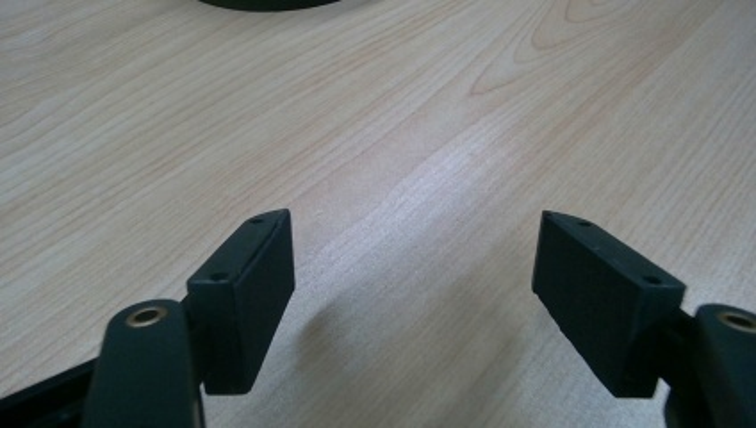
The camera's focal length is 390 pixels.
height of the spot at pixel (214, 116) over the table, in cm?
about 0.0 cm
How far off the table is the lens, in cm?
about 11.3 cm
